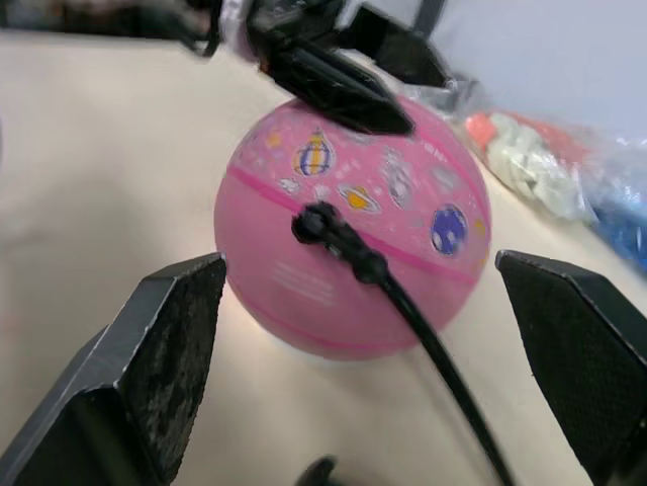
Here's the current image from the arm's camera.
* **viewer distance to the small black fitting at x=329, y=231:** 0.181 metres
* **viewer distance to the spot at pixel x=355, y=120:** 0.208 metres
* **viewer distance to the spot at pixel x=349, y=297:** 0.204 metres
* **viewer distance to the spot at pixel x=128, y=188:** 0.374 metres
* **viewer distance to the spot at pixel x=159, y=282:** 0.072 metres
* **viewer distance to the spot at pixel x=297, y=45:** 0.204 metres
